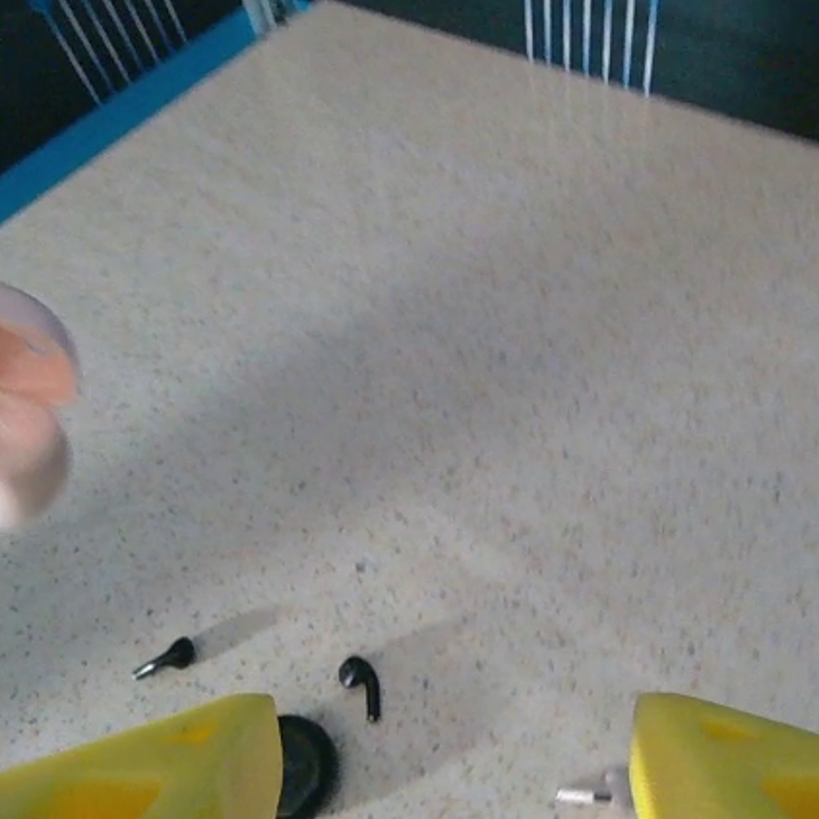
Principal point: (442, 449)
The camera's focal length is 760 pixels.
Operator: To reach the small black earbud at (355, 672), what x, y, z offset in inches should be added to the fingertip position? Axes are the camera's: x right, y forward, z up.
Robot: [-1.7, 10.4, -2.8]
